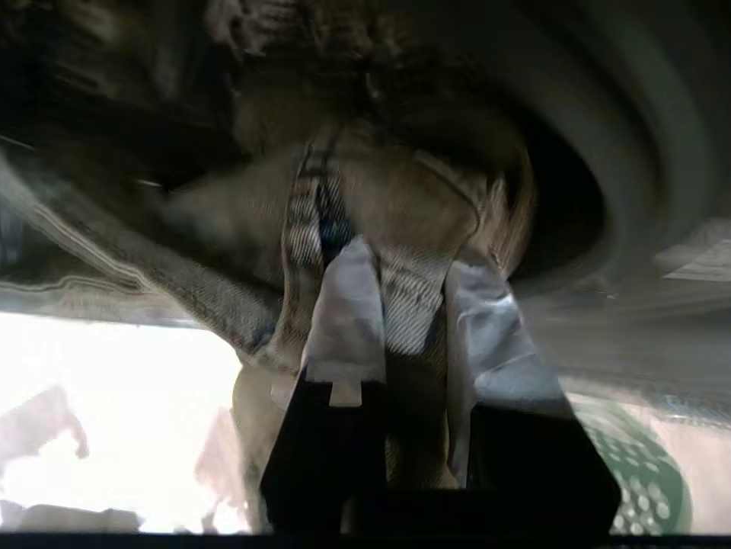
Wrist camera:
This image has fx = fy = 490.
Query: If you stretched a string from the surface at (180, 376) straight to the surface at (14, 473), how long would it be? Answer in a sentence.
Result: Taking depth into account, the surface at (180, 376) and the surface at (14, 473) are 250 mm apart.
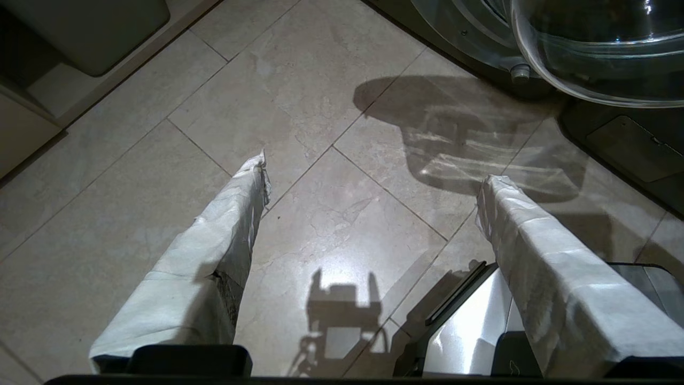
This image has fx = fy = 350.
Query: If you stretched a string from the surface at (614, 220) straight to the surface at (481, 110), how long would it be? Answer in a sentence.
Result: Taking depth into account, the surface at (614, 220) and the surface at (481, 110) are 392 mm apart.
